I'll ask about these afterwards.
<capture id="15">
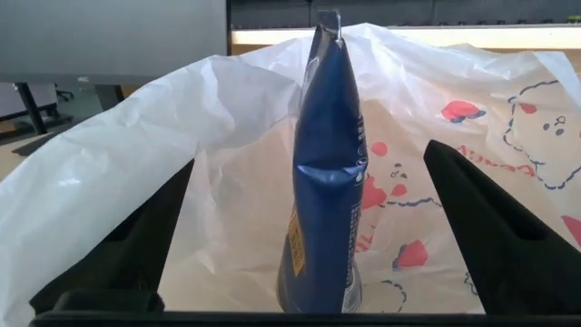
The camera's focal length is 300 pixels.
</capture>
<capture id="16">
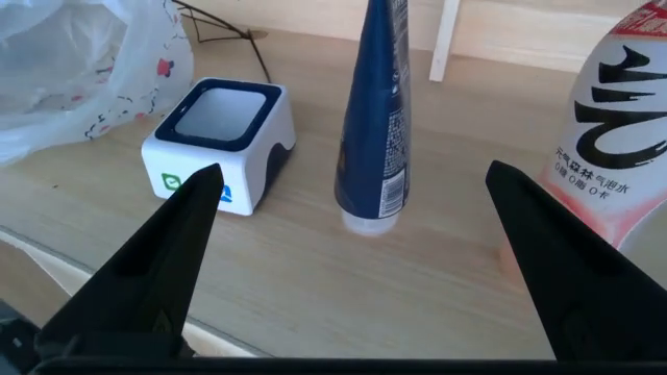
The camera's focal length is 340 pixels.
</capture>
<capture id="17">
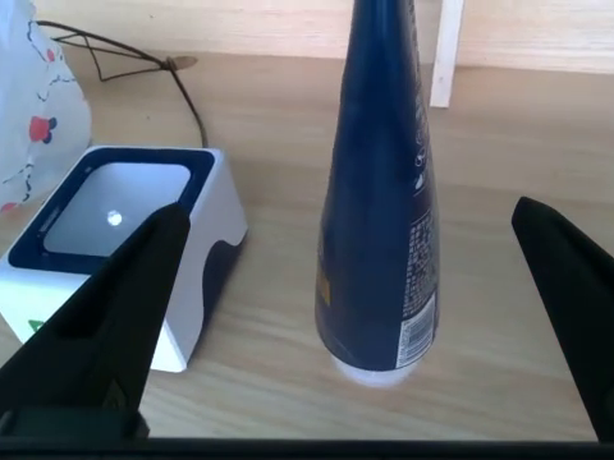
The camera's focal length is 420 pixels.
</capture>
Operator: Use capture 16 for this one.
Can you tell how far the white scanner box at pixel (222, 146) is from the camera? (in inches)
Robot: 10.4
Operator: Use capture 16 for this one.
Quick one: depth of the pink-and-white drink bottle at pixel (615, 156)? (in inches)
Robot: 6.0
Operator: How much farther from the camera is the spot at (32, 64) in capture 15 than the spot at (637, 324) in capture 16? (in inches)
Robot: 15.8
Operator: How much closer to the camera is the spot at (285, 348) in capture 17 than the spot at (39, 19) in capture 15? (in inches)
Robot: 8.2
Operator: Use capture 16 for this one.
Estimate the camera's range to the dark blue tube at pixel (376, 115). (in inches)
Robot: 7.2
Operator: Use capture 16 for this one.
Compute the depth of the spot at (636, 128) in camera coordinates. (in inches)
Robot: 5.6
